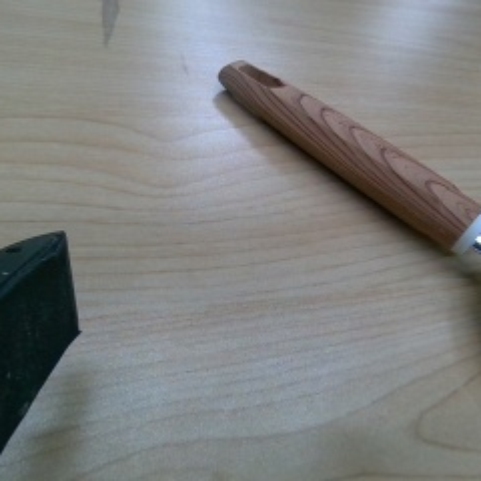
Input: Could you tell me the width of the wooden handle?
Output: 1.9 centimetres
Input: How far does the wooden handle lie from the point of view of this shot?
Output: 15.7 centimetres
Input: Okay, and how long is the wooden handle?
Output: 12.0 centimetres
